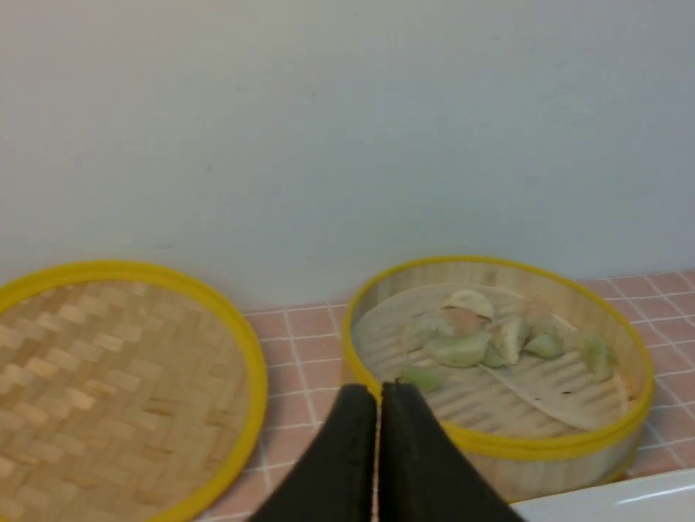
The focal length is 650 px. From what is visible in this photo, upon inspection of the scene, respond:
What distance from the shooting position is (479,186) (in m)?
0.671

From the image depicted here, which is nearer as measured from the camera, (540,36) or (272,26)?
(272,26)

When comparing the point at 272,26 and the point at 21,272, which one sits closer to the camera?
the point at 272,26

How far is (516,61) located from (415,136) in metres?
0.115

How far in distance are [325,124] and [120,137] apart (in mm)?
177

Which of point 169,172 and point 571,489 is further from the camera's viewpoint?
point 169,172

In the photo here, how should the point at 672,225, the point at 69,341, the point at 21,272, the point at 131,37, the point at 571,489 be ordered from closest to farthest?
the point at 571,489 < the point at 131,37 < the point at 69,341 < the point at 21,272 < the point at 672,225

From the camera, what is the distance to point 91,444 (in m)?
0.516

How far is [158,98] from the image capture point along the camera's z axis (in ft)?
1.819

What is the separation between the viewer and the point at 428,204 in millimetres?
669

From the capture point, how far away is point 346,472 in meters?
0.084

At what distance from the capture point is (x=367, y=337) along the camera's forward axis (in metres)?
0.598

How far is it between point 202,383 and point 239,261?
146mm

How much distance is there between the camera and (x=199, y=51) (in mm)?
541

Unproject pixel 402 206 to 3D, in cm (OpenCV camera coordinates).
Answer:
(5.6, -5.5, 66.4)

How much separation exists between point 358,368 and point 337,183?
7.90 inches

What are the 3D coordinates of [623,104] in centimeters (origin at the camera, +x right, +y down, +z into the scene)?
(27.9, -15.7, 65.6)

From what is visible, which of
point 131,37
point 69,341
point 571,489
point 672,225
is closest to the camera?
point 571,489

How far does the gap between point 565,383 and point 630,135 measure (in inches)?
11.09

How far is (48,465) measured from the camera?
19.61 inches

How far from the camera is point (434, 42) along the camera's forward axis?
22.79 inches

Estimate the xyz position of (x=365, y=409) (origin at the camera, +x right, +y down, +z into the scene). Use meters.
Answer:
(0.003, 0.023, 0.102)
